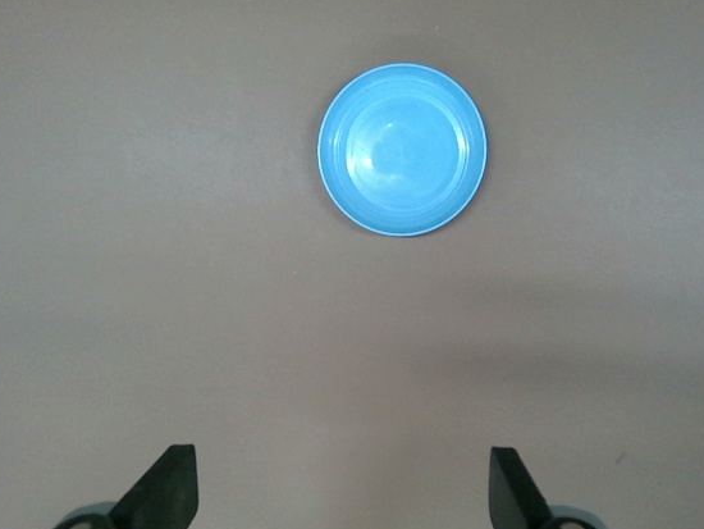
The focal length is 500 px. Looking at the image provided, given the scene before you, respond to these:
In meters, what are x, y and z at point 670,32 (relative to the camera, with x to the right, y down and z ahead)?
(0.377, -0.275, 0.580)

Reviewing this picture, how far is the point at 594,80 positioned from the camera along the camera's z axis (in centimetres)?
59.1

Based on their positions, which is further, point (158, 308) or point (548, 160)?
point (158, 308)

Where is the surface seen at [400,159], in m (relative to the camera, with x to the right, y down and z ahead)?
(0.059, -0.128, 0.609)

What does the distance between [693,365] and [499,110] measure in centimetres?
41.4

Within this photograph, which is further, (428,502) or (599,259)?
(428,502)

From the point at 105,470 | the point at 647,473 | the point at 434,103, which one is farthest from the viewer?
the point at 105,470

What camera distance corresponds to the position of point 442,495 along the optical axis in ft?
2.151

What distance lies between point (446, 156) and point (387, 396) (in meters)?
0.315

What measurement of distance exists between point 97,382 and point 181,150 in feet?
1.078

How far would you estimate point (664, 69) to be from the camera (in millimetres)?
584

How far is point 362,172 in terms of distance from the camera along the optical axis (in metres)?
0.612

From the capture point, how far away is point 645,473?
2.080ft

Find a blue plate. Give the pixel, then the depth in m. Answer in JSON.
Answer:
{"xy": [402, 149], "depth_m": 0.608}

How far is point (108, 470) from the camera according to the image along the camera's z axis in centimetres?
68.4

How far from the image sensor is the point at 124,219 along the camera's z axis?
64.7 centimetres

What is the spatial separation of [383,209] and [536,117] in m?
0.218

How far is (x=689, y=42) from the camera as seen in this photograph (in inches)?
22.81
